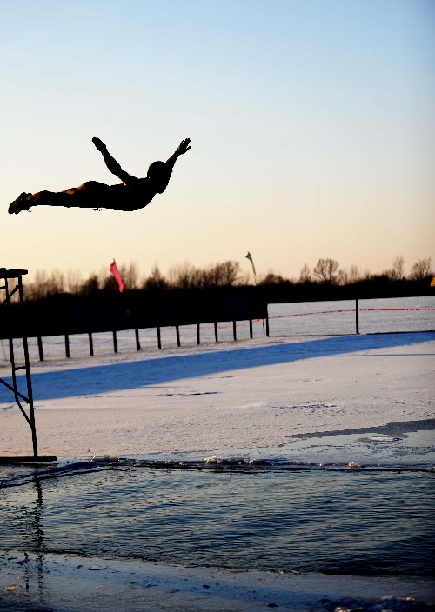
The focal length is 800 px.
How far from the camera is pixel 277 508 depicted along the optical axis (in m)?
8.38

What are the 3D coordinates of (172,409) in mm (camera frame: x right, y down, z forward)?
(-872, 2024, 15664)

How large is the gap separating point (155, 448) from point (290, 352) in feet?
51.2

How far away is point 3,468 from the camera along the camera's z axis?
1130 centimetres

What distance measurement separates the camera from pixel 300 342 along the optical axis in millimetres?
30156

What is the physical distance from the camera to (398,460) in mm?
10305

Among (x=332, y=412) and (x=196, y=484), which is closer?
(x=196, y=484)

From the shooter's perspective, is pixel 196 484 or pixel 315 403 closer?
pixel 196 484

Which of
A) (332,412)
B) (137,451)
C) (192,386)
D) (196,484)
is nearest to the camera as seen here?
(196,484)

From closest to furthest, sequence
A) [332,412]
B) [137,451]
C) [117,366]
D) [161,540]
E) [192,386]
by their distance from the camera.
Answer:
[161,540], [137,451], [332,412], [192,386], [117,366]

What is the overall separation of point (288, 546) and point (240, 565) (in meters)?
0.66

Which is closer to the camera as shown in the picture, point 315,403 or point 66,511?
point 66,511

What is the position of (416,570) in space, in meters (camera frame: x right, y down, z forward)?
(1.55, 2.06, 6.26)

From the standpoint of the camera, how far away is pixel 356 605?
5516 millimetres

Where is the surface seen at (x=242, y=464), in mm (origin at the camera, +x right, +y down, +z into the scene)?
(327, 2096, 10617)

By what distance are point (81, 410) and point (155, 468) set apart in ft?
20.3

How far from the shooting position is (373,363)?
22.2 m

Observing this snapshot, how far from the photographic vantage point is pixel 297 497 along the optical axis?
8.78 metres

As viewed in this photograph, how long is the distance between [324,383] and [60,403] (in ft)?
19.9

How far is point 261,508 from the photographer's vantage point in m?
8.46

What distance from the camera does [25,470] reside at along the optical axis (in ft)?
36.3

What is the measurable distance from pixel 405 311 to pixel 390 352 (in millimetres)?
28653

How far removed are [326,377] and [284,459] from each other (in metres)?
9.21
